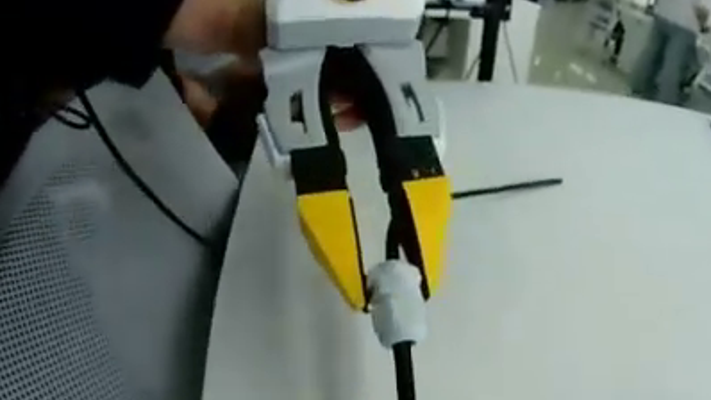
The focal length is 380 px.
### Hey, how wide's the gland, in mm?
21 mm

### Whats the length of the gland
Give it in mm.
32 mm

